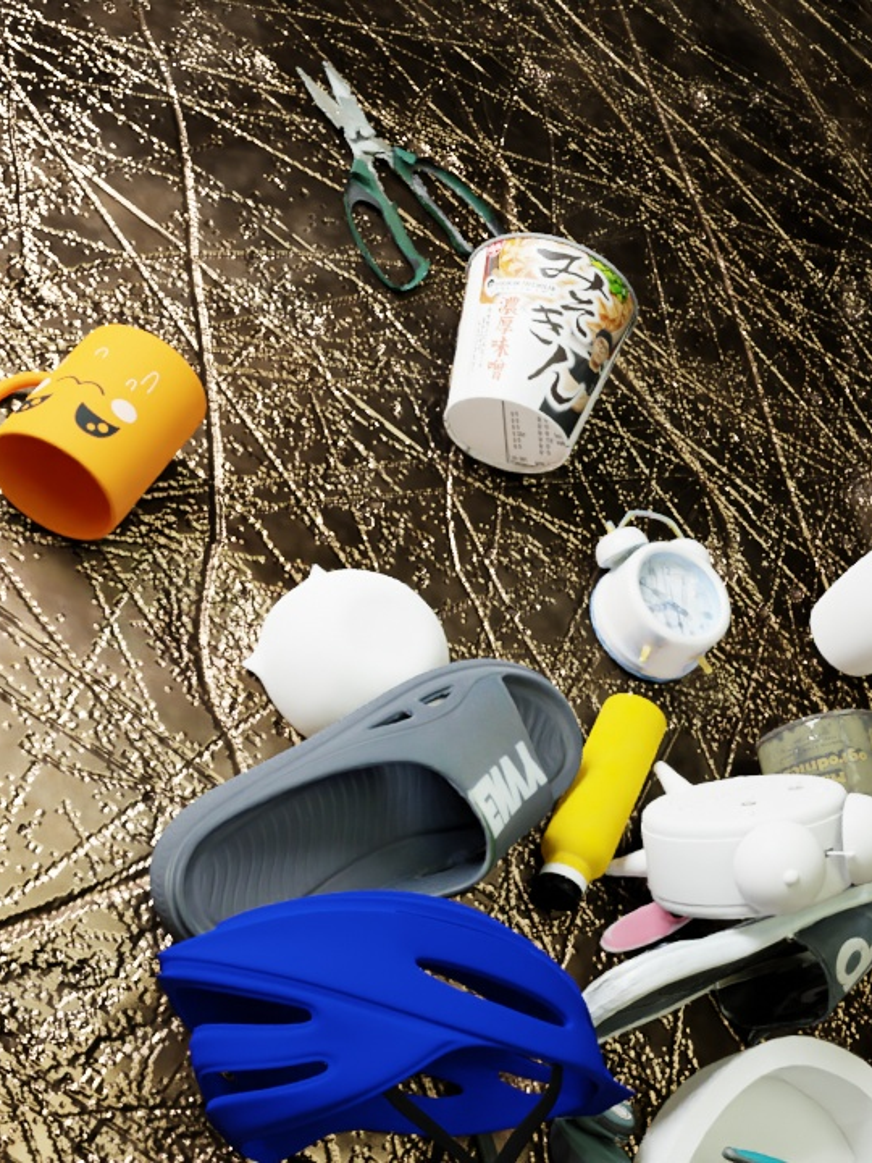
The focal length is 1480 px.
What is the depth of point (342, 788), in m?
0.757
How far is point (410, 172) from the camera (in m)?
1.083
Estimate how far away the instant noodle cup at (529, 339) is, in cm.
100.5
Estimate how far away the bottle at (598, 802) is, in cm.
90.9
